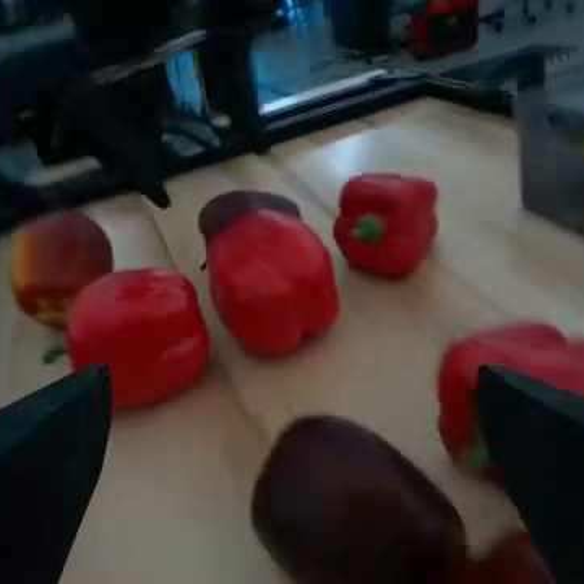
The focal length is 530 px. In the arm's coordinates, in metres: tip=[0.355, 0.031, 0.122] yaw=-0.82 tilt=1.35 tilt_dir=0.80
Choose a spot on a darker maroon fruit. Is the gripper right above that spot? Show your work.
Darker maroon fruit: at (354, 519)
Going straight down, the gripper lands: below the picture
Error right in the picture: about 0.007 m
Error up in the picture: about 0.024 m
Picture right, in the arm's axes = (cos(yaw), sin(yaw)) = (cos(-0.82), sin(-0.82)) = (0.682, -0.731)
Picture up, in the arm's axes = (-sin(yaw), cos(yaw)) = (0.731, 0.682)
Move = error right * picture right + error up * picture up = 0.007 * (0.682, -0.731) + 0.024 * (0.731, 0.682) = (0.022, 0.011) m
Target = tip + move = (0.355, 0.031) + (0.022, 0.011) = (0.377, 0.042) m
Distance to move = sqrt(0.022^2 + 0.011^2) = 0.025 m
Lined up (within 0.02 m)? 0.025 >= 0.02, so no
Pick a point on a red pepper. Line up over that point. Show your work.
Red pepper: at (386, 224)
Going straight down, the gripper lands: below the picture
Error right in the picture: about 0.063 m
Error up in the picture: about 0.236 m
Picture right, in the arm's axes = (cos(yaw), sin(yaw)) = (cos(-0.82), sin(-0.82)) = (0.682, -0.731)
Picture up, in the arm's axes = (-sin(yaw), cos(yaw)) = (0.731, 0.682)
Move = error right * picture right + error up * picture up = 0.063 * (0.682, -0.731) + 0.236 * (0.731, 0.682) = (0.215, 0.115) m
Target = tip + move = (0.355, 0.031) + (0.215, 0.115) = (0.570, 0.146) m
Distance to move = sqrt(0.215^2 + 0.115^2) = 0.244 m
Lined up to begin with (within 0.02 m)? 0.244 >= 0.02, so no
